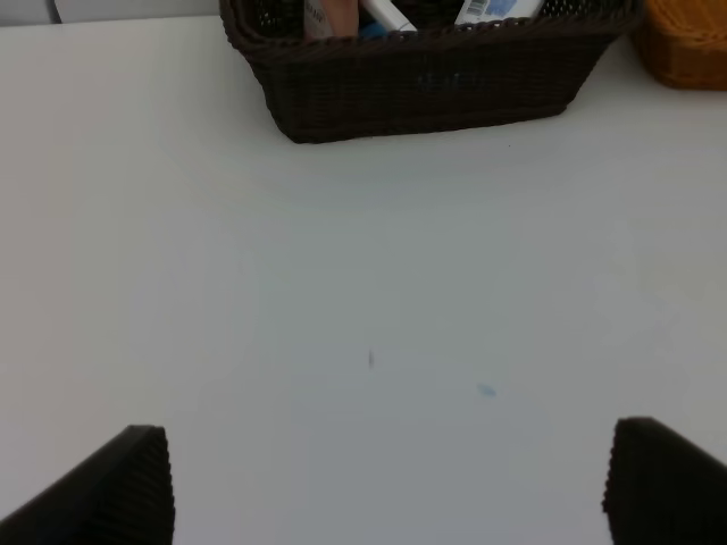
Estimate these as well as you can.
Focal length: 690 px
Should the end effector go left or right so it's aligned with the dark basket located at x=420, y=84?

Right.

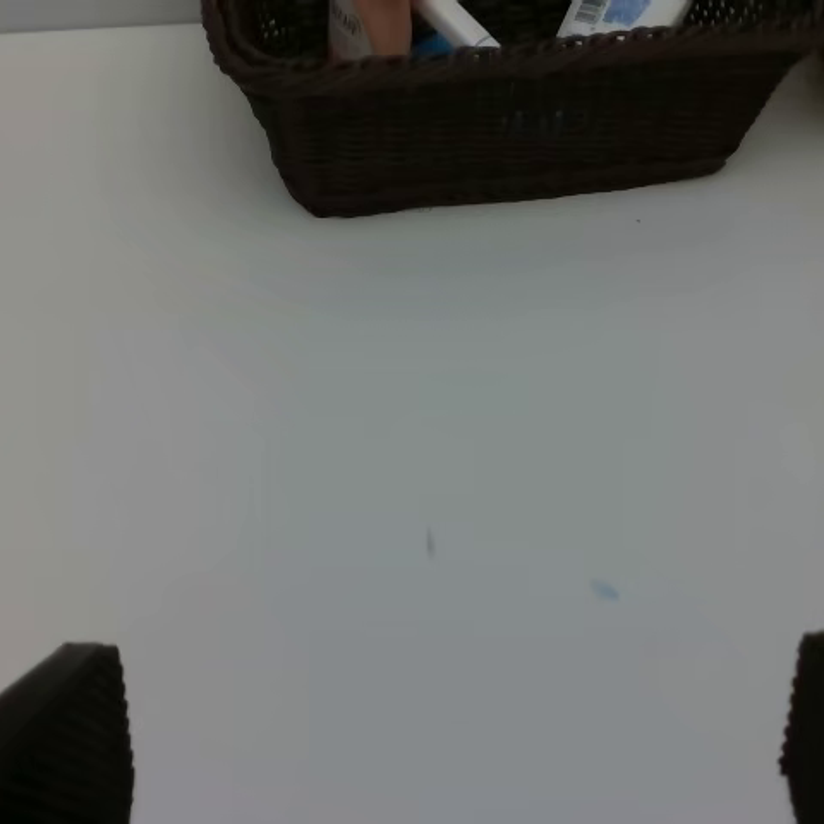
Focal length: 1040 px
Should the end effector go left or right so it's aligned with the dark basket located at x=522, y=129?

Right.

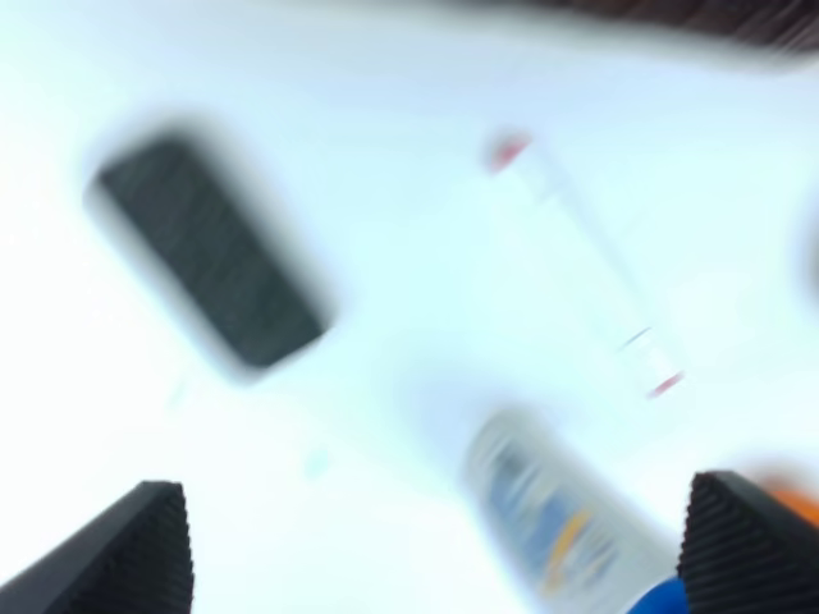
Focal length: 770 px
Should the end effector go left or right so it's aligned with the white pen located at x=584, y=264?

Right.

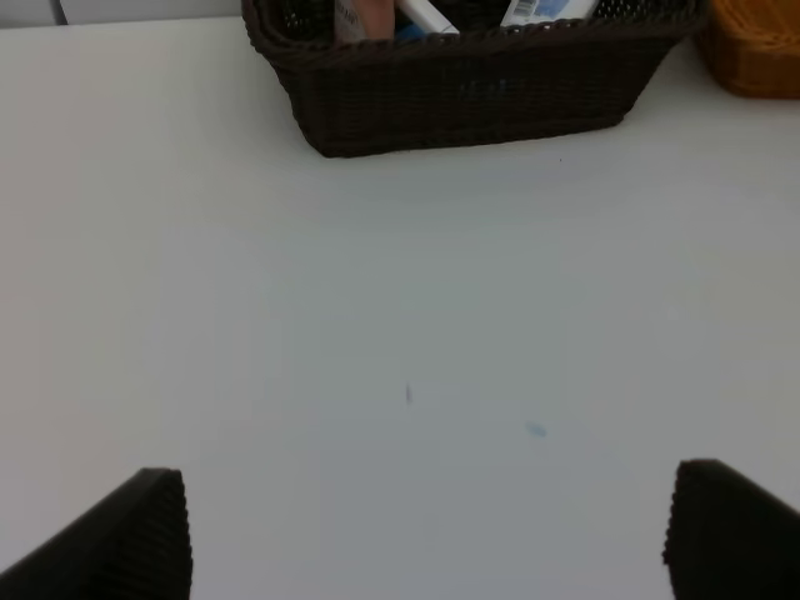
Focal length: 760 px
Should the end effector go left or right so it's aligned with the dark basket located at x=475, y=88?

Right.

